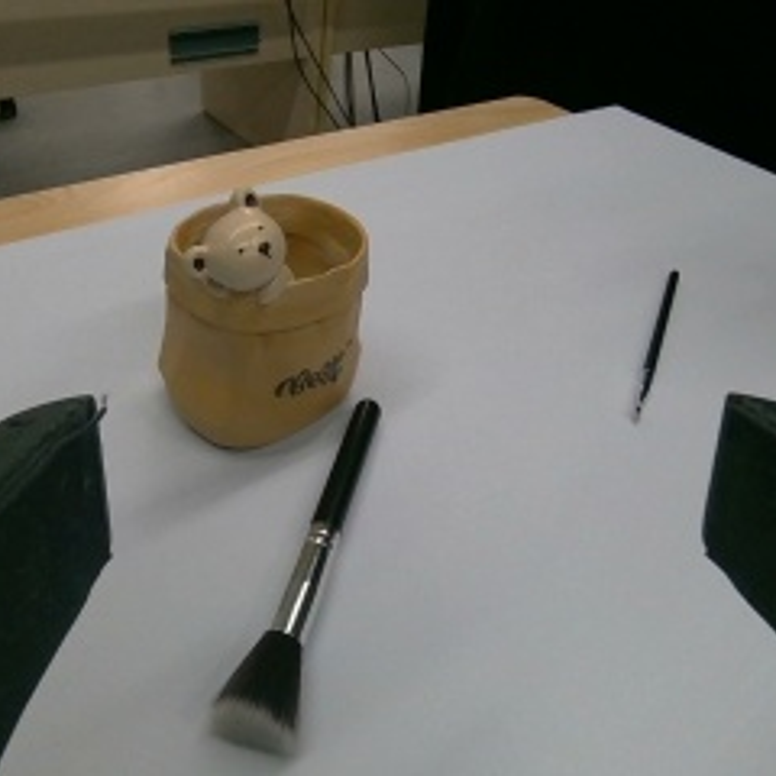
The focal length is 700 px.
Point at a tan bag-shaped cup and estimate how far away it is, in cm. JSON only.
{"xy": [266, 321], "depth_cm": 24.9}
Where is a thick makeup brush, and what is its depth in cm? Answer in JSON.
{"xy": [305, 580], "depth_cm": 23.5}
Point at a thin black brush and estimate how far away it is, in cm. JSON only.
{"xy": [654, 344], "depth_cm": 36.7}
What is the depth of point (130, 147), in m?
1.905
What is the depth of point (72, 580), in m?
0.085
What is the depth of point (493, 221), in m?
0.465
